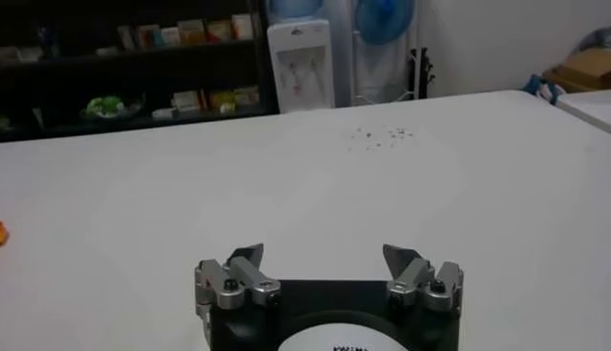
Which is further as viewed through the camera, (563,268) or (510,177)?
(510,177)

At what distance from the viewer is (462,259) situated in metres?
0.289

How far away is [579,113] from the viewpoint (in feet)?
1.704

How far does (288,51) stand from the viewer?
1.508 m

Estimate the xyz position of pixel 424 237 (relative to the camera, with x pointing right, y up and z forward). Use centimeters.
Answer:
(11.7, -6.0, 31.9)

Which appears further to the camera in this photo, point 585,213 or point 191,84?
point 191,84

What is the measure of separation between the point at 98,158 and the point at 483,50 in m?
1.977

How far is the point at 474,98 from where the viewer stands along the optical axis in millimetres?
628

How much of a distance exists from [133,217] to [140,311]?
0.541ft

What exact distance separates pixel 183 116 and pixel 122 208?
153.2 centimetres

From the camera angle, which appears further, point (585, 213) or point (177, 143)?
point (177, 143)

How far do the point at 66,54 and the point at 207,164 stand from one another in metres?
2.057

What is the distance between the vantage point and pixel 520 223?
0.320 meters

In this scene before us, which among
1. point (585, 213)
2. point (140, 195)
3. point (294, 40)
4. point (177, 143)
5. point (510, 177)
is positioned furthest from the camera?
point (294, 40)

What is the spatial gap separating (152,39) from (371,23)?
1237 mm

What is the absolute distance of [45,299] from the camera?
307 mm

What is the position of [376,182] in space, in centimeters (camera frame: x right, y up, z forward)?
(8.9, -0.5, 41.5)

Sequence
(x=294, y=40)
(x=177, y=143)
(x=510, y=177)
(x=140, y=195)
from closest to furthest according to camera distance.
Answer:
(x=510, y=177) < (x=140, y=195) < (x=177, y=143) < (x=294, y=40)

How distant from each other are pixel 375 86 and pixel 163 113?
4.187ft

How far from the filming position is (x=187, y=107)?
190.8cm

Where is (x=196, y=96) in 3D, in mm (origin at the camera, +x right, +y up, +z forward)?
(-679, 494, 1895)

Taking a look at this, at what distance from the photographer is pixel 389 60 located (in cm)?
185.5

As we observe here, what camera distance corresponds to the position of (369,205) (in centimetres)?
37.4
